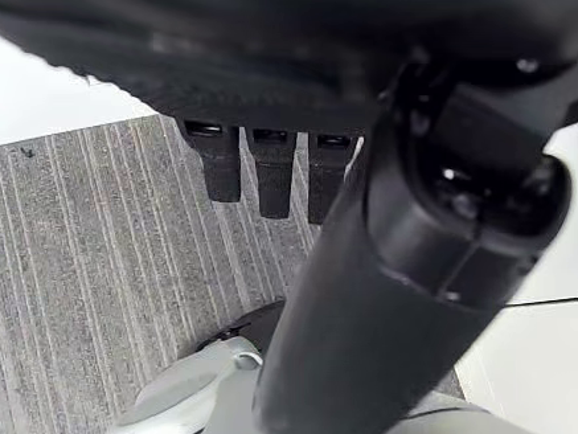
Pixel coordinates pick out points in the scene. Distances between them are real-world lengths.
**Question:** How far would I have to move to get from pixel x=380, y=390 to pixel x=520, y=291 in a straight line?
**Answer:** 39.3 centimetres

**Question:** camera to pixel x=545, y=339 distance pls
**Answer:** 36.6 centimetres

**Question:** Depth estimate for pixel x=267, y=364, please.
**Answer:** 8.4 centimetres

